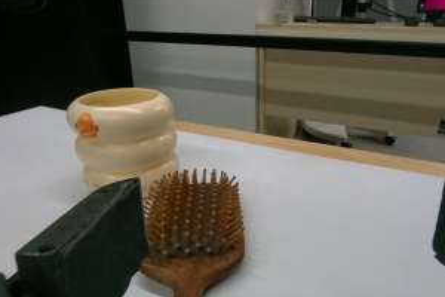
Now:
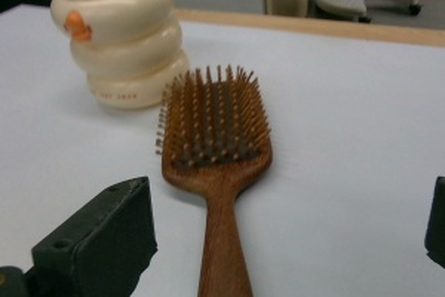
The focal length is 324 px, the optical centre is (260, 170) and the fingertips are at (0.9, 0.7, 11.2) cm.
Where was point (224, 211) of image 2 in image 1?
out of view
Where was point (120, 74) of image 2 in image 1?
[115, 169]
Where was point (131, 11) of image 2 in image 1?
[135, 117]
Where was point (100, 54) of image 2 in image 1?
[100, 149]
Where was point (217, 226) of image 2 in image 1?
out of view
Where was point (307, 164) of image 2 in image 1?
[277, 264]
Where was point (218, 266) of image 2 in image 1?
out of view
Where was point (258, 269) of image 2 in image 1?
out of view
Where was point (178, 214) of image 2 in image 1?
out of view
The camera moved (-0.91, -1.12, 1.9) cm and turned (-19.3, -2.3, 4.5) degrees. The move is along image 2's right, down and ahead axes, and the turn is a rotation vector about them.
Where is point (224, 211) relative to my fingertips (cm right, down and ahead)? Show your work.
Same point in image 1: out of view, so can't triangulate
Estimated depth ≈ 20.0 cm
Right of the camera = (x − centre x) × depth ÷ focal length = (224 − 260) × 20.0 ÷ 324 = -2.2 cm
Down from the camera = (y − centre y) × depth ÷ focal length = (211 − 170) × 20.0 ÷ 324 = 2.5 cm
From the fingertips = (right, down, depth) − fingertips = (-2.2, 2.5, 20.0) − (0.9, 0.7, 11.2) = (-3.1, 1.8, 8.8) cm
Between the fingers? no
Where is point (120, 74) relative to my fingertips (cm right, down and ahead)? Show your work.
Same point in image 1: (115, 169)
Lens distortion: small
With the camera's turn undone = (115, 169) rotated by (19.3, 2.3, -4.5) degrees = (119, 68)
Parallax in y = 68 − 74 = -6 px, too small to triangulate
Estimated depth ≈ 28.4 cm
Right of the camera = (x − centre x) × depth ÷ focal length = (120 − 260) × 28.4 ÷ 324 = -12.3 cm
Down from the camera = (y − centre y) × depth ÷ focal length = (74 − 170) × 28.4 ÷ 324 = -8.4 cm
From the fingertips = (right, down, depth) − fingertips = (-12.3, -8.4, 28.4) − (0.9, 0.7, 11.2) = (-13.2, -9.1, 17.2) cm
Between the fingers? no
